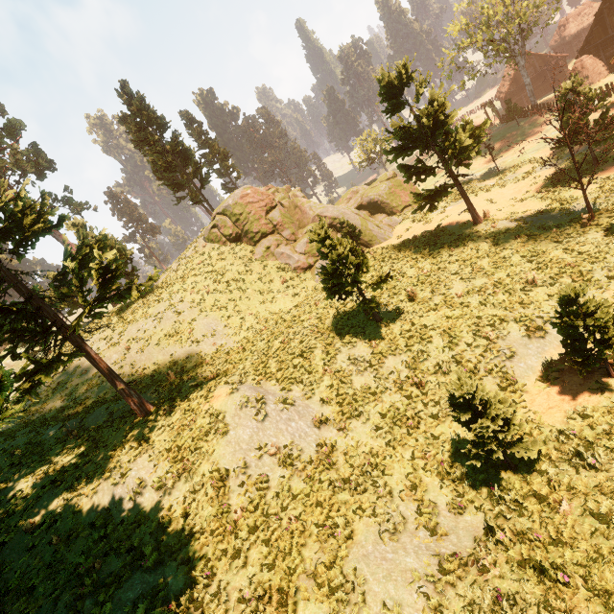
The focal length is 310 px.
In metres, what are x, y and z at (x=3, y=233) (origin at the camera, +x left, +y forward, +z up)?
(13.58, 13.73, 3.28)

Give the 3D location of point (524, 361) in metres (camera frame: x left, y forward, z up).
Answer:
(-8.38, 11.84, -2.09)

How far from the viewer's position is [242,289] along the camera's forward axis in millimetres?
26312

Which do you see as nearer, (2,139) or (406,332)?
(406,332)

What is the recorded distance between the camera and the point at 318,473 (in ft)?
35.0

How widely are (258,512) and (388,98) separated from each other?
2211 cm

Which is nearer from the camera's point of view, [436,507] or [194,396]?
[436,507]

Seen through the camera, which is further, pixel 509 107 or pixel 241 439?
pixel 509 107

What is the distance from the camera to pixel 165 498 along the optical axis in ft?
36.9

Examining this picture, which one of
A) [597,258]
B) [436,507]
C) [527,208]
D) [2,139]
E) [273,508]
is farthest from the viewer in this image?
[2,139]

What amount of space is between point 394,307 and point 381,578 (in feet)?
41.0

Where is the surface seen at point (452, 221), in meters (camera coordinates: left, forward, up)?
(-11.94, 25.22, 7.05)

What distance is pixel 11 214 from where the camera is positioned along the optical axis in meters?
14.0

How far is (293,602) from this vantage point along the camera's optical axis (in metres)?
7.03

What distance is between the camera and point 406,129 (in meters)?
19.0

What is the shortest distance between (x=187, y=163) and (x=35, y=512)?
32747mm

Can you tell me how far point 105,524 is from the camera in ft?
36.5

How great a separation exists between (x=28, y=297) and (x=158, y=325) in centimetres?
1182

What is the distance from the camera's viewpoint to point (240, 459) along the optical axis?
11375 millimetres

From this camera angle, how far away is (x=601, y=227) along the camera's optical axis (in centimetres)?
1608

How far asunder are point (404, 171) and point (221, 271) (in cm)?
1686

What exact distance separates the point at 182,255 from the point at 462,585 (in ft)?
107

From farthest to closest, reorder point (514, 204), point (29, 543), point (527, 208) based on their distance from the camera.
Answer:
point (514, 204)
point (527, 208)
point (29, 543)
